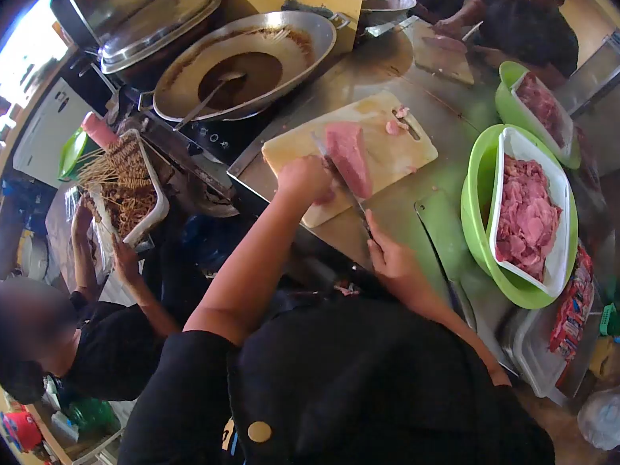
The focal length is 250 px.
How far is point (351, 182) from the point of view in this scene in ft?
1.348

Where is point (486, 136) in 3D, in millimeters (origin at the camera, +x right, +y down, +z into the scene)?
(324, -185, 341)

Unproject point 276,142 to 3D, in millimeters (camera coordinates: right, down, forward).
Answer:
(-67, -176, 451)

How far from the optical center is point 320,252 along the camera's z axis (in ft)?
1.720

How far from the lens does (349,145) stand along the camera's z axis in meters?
0.412

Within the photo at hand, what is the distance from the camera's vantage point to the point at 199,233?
931mm

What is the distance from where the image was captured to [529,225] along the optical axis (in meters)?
0.288

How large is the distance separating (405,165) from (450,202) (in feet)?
0.401

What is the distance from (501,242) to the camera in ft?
1.031

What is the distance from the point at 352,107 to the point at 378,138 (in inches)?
3.57

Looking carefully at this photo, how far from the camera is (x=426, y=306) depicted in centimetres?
31.0

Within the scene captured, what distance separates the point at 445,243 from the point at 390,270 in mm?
166

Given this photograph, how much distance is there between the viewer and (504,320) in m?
0.377

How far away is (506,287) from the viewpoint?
0.942 ft

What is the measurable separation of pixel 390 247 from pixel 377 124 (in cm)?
27.5

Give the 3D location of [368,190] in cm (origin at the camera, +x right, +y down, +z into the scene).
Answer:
(10.3, -7.4, 42.1)
